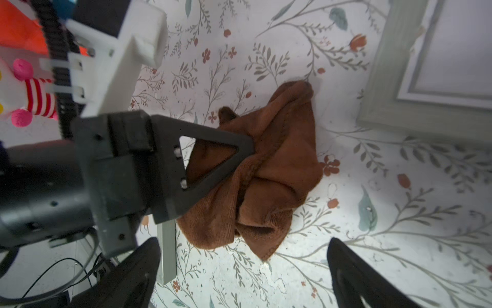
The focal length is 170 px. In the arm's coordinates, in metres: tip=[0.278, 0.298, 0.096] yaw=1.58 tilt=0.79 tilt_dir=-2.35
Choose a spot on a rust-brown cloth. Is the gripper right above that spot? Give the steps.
Rust-brown cloth: pixel (250, 205)
Where the gripper would land: (276, 227)
Error right in the image ≈ -0.012 m
Error up in the image ≈ 0.016 m
Image right, in the arm's axes = (cos(yaw), sin(yaw)) = (cos(1.58), sin(1.58)) = (-0.009, 1.000)
Image up, in the arm's axes = (-sin(yaw), cos(yaw)) = (-1.000, -0.009)
Move = error right × image right + error up × image up = -0.012 × (-0.009, 1.000) + 0.016 × (-1.000, -0.009) = (-0.016, -0.012) m
Target = tip + move = (0.278, 0.298) + (-0.016, -0.012) = (0.262, 0.286) m
Length of the move = √((-0.016)² + (-0.012)²) = 0.02000 m
Lined up (within 0.02 m)? 0.02000 ≥ 0.02, so no
